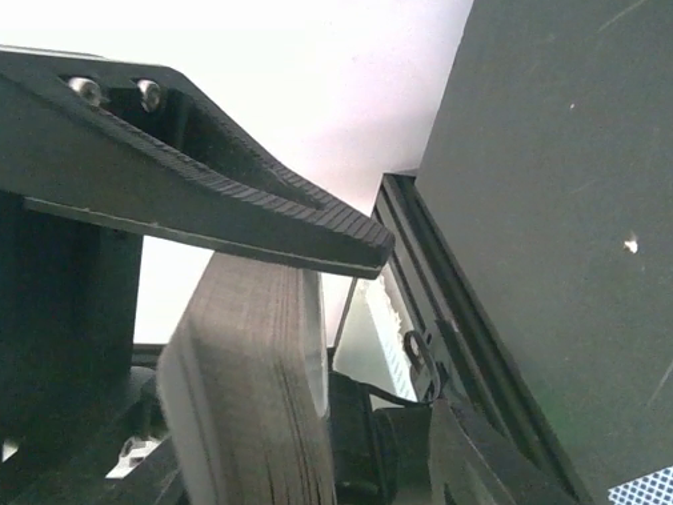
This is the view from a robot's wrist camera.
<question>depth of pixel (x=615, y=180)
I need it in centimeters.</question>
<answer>25</answer>
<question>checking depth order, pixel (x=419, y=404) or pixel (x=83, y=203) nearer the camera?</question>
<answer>pixel (x=83, y=203)</answer>
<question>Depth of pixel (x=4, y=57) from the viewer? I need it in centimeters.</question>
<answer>8</answer>
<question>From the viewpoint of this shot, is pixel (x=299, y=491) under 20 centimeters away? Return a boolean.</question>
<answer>true</answer>
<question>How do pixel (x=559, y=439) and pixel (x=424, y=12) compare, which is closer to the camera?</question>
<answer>pixel (x=559, y=439)</answer>
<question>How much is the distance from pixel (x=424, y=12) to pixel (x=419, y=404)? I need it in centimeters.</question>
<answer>35</answer>
